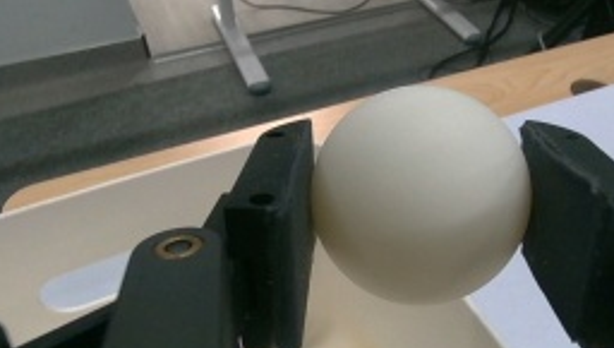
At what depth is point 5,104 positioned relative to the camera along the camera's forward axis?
65.47 inches

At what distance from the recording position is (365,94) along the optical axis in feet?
5.462

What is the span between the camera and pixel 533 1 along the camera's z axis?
1967 mm

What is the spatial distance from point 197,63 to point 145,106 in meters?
0.260

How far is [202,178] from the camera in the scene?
221 millimetres

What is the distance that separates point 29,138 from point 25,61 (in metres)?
0.317

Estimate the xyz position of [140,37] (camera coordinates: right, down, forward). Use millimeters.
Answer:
(-525, -437, 1802)

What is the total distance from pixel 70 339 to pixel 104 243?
152 mm

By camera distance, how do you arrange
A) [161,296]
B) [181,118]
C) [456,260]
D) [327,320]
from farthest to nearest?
1. [181,118]
2. [327,320]
3. [456,260]
4. [161,296]

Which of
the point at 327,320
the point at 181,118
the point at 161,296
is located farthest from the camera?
the point at 181,118

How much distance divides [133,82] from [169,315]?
176.6cm

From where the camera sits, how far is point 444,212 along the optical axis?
0.095m

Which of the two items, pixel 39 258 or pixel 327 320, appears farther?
pixel 327 320

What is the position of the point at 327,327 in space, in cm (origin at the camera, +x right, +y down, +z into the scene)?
(1.2, 9.0, 30.0)

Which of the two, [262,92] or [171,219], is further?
[262,92]

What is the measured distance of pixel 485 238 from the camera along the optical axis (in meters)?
0.097

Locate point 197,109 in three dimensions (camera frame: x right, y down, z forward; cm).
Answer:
(-31.4, -18.9, 162.3)

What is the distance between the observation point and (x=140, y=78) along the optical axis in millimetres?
1751

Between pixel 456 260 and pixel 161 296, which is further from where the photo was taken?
pixel 456 260

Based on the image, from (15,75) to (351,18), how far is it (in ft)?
3.704

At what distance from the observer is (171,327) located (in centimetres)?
6.3

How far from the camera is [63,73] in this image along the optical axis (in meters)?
1.768
